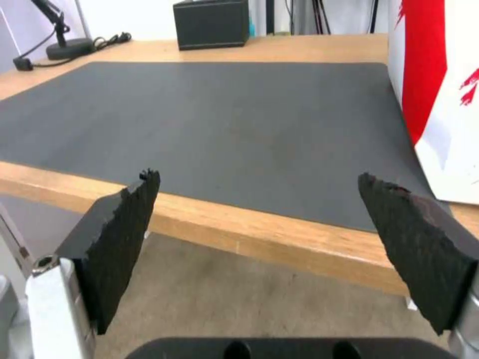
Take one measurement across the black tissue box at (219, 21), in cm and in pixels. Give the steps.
Real span ~ 21.1 cm
Edge pixels: (175, 25), (248, 20)
Span in the image = sqrt((248 - 175)**2 + (25 - 20)**2) = 73 px
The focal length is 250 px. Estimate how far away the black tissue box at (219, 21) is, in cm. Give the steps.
Distance = focal length * real span / span in the image = 250 * 21.1 / 73 = 72.3 cm
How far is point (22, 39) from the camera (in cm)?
106.3
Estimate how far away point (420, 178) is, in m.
0.277
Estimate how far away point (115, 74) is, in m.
0.642
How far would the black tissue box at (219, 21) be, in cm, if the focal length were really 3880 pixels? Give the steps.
Distance = focal length * real span / span in the image = 3880 * 21.1 / 73 = 1121.5 cm
